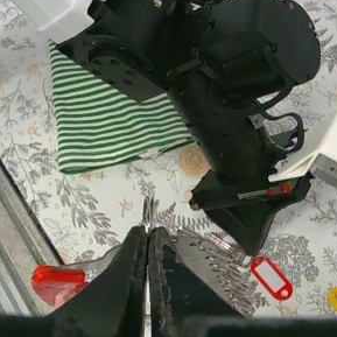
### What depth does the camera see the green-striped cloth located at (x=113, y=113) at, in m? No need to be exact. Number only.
0.54

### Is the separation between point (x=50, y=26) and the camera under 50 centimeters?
yes

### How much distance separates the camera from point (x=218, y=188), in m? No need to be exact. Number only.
0.39

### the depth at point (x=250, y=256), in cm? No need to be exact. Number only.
46

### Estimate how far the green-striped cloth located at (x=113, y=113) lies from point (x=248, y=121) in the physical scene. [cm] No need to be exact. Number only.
22

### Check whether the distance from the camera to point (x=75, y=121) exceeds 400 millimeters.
yes

